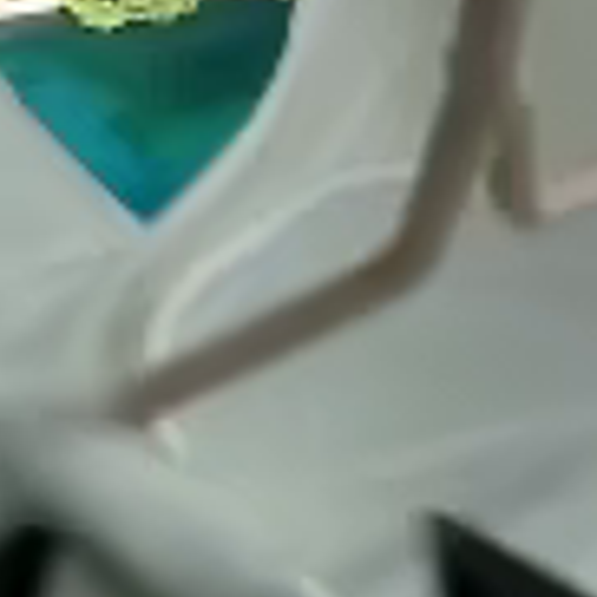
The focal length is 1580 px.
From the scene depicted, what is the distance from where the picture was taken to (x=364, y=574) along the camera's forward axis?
1.771 feet

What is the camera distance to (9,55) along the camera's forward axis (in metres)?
0.523

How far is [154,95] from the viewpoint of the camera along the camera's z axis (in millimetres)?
533

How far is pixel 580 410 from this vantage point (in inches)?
22.47

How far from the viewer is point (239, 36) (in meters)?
0.540

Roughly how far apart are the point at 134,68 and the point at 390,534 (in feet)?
0.596

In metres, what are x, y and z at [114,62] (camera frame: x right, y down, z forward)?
(-0.062, -0.080, 0.531)

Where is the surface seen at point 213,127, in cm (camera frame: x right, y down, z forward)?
(-2.9, -5.8, 53.7)

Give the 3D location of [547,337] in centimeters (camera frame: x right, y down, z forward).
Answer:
(8.9, 1.4, 57.0)

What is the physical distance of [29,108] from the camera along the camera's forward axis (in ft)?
1.720

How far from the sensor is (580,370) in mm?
572

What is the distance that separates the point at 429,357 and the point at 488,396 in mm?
27

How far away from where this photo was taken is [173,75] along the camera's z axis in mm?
535

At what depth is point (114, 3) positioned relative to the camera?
0.532 metres
